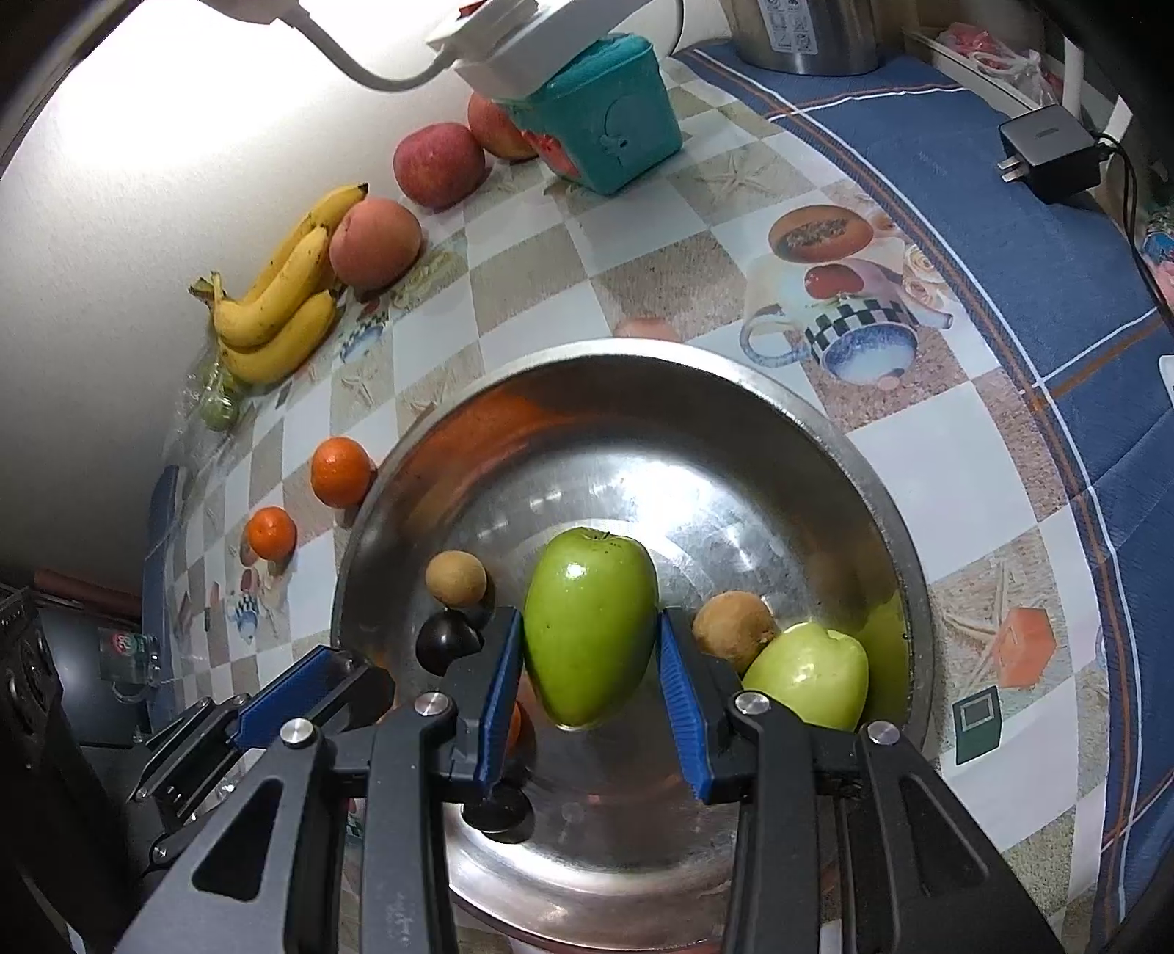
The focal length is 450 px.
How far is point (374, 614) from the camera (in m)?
0.194
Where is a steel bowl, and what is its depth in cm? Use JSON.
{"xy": [679, 448], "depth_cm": 16.5}
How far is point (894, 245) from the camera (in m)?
0.144
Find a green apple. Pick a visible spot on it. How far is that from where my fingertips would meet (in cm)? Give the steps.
Where the fingertips would meet: pixel (588, 628), depth ≈ 12.9 cm
Green apple: pixel (588, 614), depth ≈ 10.6 cm
Ahead = object depth − fingertip depth = 10.6 − 12.9 = -2.3 cm
Right of the fingertips ≈ 0.0 cm
Down from the fingertips ≈ -1.0 cm
Distance = √(ahead² + right² + down²) = √((-2.3)² + 0.0² + (-1.0)²) = 2.5 cm
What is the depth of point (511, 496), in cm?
19.6
